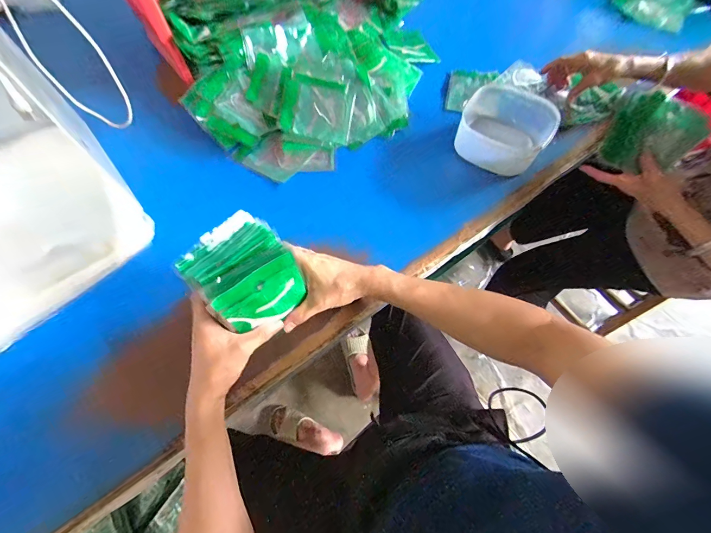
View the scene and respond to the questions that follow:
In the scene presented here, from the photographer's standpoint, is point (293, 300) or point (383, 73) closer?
point (293, 300)

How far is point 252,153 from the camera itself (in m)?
0.619

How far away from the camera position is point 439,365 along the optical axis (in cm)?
65.6

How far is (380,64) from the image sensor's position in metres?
0.679

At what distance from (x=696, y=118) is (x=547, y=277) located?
1.596 feet

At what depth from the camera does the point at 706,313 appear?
3.711ft

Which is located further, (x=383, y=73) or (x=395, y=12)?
(x=395, y=12)

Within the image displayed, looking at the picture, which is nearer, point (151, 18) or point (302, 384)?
point (151, 18)

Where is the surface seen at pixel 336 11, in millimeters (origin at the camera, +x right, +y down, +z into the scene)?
(-47, -620, 775)

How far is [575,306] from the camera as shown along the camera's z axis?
1257 mm

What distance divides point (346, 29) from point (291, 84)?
0.286 meters

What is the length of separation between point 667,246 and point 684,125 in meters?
0.212

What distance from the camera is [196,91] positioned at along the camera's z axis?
61.6 cm

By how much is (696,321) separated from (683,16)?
99.4 centimetres

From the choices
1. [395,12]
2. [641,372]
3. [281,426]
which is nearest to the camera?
[641,372]

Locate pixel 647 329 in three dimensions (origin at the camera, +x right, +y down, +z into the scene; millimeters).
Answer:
(1097, 238, 1198)

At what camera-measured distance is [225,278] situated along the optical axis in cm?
36.9

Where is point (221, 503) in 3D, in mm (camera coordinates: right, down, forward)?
(-143, 252, 338)

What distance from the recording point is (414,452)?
49.0 centimetres

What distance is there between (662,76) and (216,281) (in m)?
1.001

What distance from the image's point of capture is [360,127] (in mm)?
635

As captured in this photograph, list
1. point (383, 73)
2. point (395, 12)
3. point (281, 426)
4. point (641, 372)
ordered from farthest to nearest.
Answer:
1. point (281, 426)
2. point (395, 12)
3. point (383, 73)
4. point (641, 372)

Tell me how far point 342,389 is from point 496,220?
2.573ft
